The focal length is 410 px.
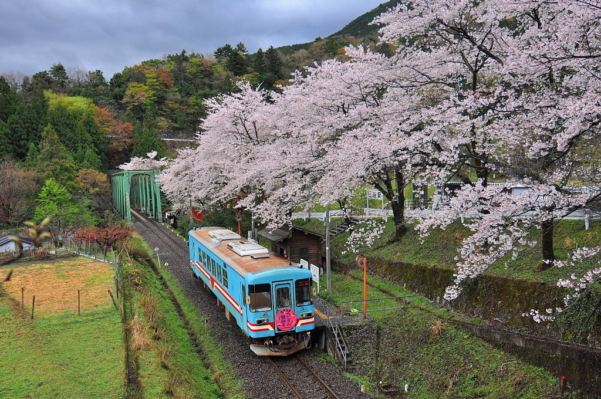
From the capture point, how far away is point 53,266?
16812 mm

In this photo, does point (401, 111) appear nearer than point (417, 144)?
No

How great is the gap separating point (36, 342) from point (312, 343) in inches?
251

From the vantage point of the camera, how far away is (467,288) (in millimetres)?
10062

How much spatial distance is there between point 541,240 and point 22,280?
16354 mm

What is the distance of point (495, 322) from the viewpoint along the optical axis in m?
8.78

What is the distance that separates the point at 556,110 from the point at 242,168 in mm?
12017

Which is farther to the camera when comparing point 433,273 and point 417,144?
point 433,273

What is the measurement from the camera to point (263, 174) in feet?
50.7

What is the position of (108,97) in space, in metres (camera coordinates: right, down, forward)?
(-24.55, -13.12, 52.88)

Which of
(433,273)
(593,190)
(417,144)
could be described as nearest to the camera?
(593,190)

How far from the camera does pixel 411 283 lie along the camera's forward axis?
12602 millimetres

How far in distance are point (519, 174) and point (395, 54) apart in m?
6.49

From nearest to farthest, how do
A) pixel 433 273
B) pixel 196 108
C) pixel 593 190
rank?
pixel 593 190, pixel 433 273, pixel 196 108

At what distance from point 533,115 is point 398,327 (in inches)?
221

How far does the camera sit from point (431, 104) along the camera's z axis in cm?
1242

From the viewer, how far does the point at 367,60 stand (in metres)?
13.7

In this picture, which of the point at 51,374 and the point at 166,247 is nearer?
the point at 51,374

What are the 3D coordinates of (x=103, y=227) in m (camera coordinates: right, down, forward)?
(-11.91, 1.72, 24.89)

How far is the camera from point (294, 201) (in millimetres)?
14695

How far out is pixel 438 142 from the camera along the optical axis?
10.2 metres

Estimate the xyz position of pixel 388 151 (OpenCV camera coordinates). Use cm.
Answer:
(211, -114, 988)

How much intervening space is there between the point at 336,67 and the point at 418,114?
182 inches
